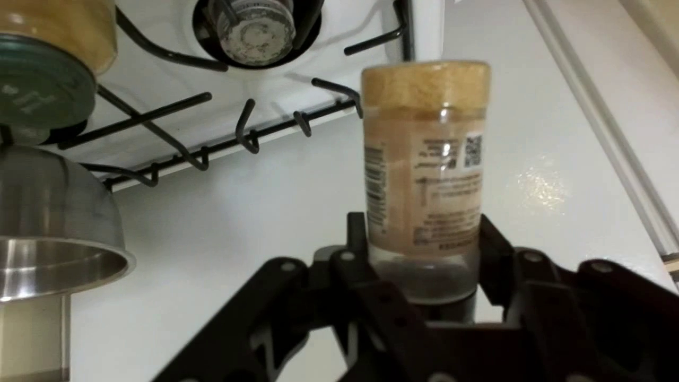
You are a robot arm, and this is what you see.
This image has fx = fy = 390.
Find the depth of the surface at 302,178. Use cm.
45.6 cm

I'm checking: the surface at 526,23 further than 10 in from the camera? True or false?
true

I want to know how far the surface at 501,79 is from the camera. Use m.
0.421 m

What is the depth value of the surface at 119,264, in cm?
34.9 cm

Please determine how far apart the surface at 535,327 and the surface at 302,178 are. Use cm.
38.5 cm

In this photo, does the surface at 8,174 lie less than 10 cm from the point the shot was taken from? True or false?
false

